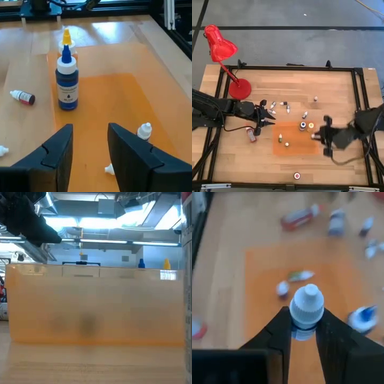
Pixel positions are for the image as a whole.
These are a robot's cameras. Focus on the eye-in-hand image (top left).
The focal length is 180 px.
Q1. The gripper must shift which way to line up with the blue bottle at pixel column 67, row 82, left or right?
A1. left

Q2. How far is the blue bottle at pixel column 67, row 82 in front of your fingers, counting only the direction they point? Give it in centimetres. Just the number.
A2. 16.0

